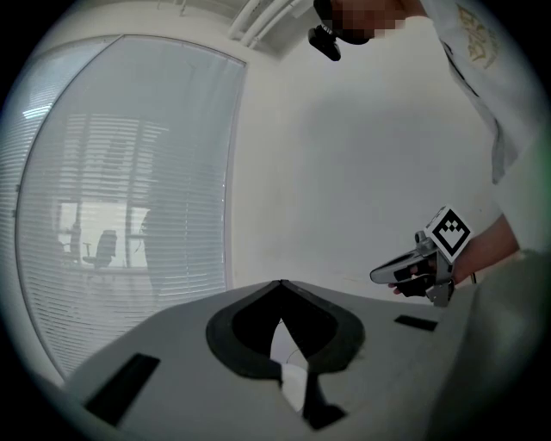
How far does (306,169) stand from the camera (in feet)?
1.935

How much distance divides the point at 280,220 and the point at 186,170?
501 mm

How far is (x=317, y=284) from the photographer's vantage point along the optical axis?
0.500 meters

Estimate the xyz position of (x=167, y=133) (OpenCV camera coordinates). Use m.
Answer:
(-0.444, -0.348, 0.377)

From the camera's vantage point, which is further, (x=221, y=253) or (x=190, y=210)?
(x=221, y=253)

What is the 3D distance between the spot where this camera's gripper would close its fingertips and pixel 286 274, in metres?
0.590

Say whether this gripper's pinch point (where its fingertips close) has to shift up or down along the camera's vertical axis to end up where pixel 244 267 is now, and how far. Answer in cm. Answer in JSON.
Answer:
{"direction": "down", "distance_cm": 16.2}

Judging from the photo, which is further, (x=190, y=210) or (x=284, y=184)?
(x=284, y=184)

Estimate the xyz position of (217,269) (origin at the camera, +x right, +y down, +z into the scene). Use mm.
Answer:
(-245, 208, 492)

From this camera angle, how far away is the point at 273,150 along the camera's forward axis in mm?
710

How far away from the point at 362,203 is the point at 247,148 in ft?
1.903

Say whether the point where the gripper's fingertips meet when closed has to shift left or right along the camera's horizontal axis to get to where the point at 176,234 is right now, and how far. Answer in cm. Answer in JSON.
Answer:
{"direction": "left", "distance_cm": 37.7}

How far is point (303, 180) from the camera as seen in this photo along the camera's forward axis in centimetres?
59.8

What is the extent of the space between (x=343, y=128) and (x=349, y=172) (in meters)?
0.208

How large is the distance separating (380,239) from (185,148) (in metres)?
0.784

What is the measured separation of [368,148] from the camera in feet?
1.231

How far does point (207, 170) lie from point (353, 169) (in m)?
0.576

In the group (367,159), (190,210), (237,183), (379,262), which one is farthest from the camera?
(237,183)

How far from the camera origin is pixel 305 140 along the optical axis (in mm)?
601

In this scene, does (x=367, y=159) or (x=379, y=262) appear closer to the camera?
(x=379, y=262)

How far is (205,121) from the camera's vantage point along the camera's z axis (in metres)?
0.478

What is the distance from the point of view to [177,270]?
397mm

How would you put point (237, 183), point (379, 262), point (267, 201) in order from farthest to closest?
1. point (267, 201)
2. point (237, 183)
3. point (379, 262)

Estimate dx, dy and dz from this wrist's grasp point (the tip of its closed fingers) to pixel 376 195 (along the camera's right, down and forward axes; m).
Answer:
(0.315, -0.129, 0.245)

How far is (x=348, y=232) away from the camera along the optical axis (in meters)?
0.423

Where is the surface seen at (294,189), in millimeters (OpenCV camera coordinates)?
(89, -149, 643)

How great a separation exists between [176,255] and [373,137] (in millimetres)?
834
